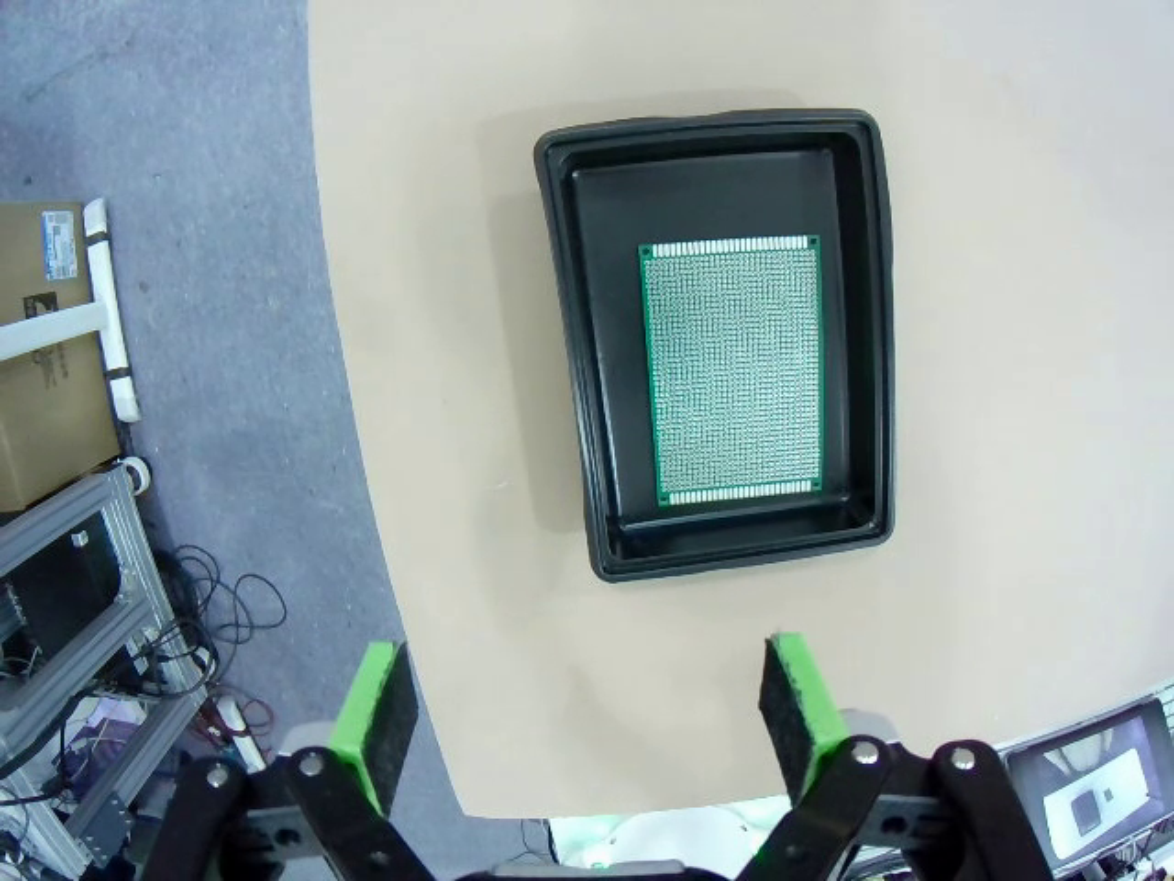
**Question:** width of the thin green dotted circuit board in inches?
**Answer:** Approximately 3.1 in.

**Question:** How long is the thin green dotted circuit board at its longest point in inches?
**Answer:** Approximately 4.7 in.

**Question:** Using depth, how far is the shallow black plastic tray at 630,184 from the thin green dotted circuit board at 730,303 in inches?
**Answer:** Approximately 2.7 in.

